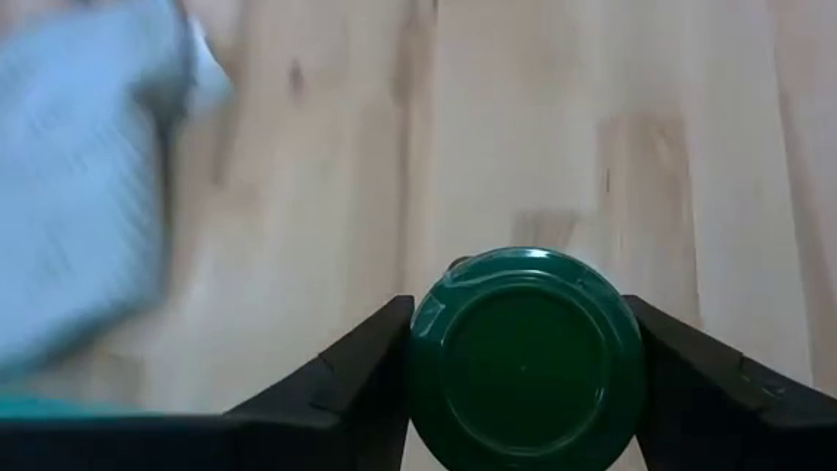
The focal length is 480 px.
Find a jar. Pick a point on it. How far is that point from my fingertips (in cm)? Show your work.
Where the fingertips would meet: at (517, 316), depth ≈ 11.0 cm
Jar: at (526, 364), depth ≈ 8.3 cm
Forward = object depth − fingertip depth = 8.3 − 11.0 = -2.7 cm
Right of the fingertips ≈ -0.1 cm
Down from the fingertips ≈ 0.4 cm
Straight-line distance = √(forward² + right² + down²) = √((-2.7)² + (-0.1)² + 0.4²) = 2.7 cm
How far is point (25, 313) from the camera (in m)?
0.246
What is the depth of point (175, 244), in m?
0.272
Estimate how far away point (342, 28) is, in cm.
28.5
